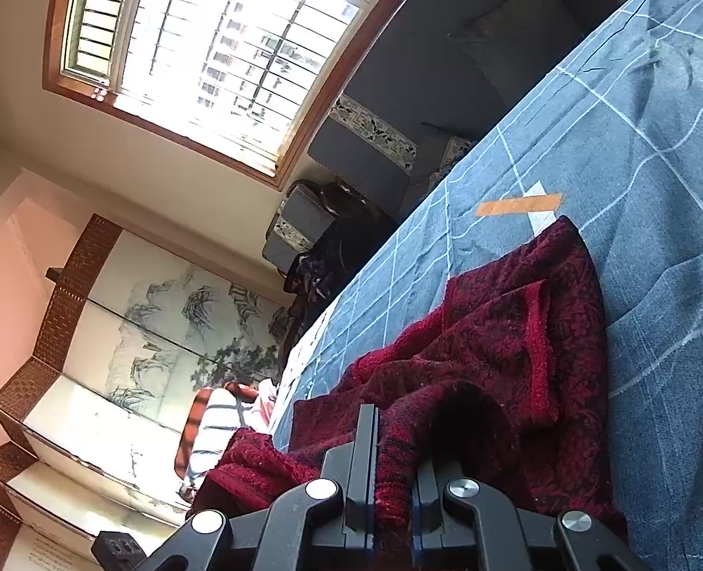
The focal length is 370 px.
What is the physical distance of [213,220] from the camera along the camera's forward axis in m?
2.15

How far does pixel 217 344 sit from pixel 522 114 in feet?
6.92

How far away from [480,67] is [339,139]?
0.63 metres

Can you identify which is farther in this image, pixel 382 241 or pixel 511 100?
pixel 382 241

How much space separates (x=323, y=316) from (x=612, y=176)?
667 millimetres

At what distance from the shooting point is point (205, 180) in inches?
75.60

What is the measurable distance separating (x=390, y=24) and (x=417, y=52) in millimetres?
136

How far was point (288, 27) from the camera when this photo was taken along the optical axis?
1368 mm

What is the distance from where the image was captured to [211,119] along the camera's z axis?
1.78 metres

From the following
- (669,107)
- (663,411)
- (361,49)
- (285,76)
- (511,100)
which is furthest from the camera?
(285,76)

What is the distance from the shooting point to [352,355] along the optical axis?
535mm

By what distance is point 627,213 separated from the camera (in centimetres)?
18.7

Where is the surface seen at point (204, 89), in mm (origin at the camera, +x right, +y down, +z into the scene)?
(-800, -1058, 1676)

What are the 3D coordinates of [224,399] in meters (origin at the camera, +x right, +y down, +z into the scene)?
(-0.649, 0.556, 1.729)

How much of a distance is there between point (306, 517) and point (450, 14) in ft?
4.06

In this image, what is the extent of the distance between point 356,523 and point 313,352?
697mm

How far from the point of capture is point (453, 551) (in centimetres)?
5.9

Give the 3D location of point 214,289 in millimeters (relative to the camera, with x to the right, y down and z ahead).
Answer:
(-863, 11, 2225)

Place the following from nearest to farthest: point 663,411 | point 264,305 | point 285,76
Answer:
point 663,411 < point 285,76 < point 264,305

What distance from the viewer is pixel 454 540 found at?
0.06 m

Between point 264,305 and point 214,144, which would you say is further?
point 264,305

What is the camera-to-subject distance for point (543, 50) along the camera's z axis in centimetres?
77.8
